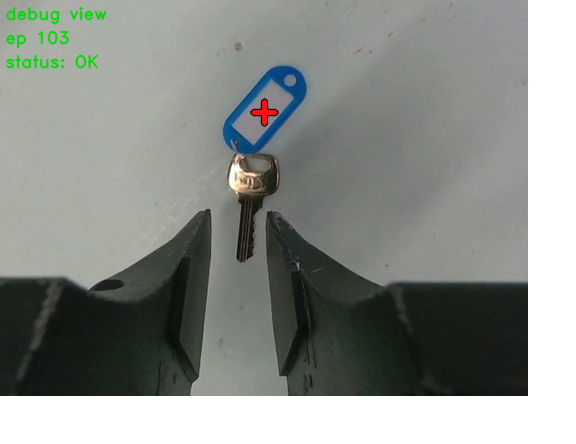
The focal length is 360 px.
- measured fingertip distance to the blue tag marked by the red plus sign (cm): 5.5
